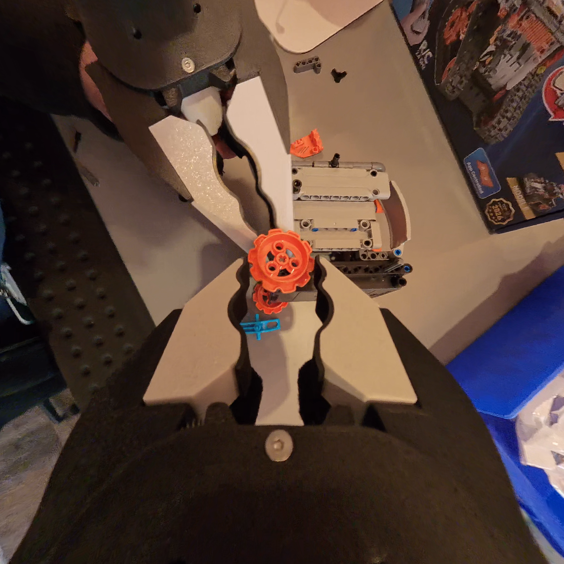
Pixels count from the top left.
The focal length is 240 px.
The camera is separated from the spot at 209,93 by 137 millimetres.
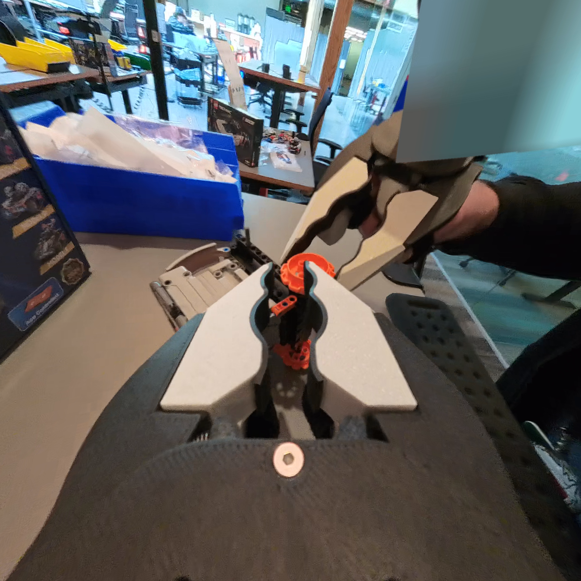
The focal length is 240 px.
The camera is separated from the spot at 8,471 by 172 millimetres.
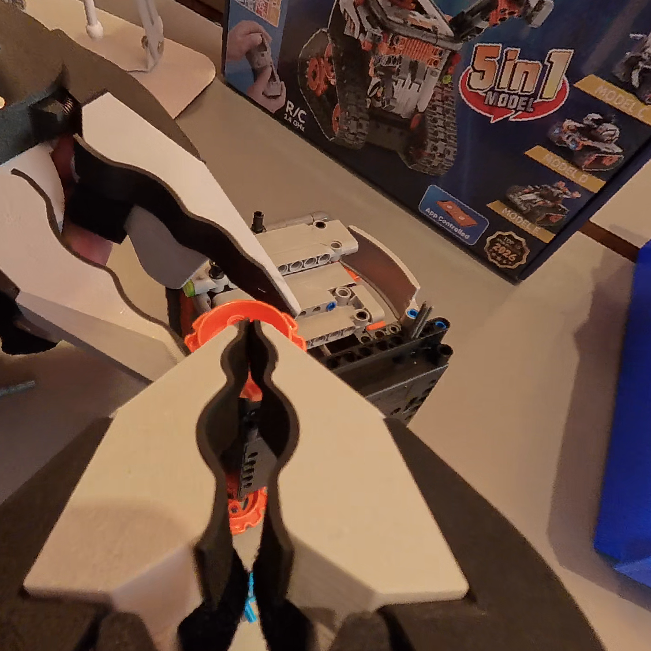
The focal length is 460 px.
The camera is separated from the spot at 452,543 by 71 millimetres.
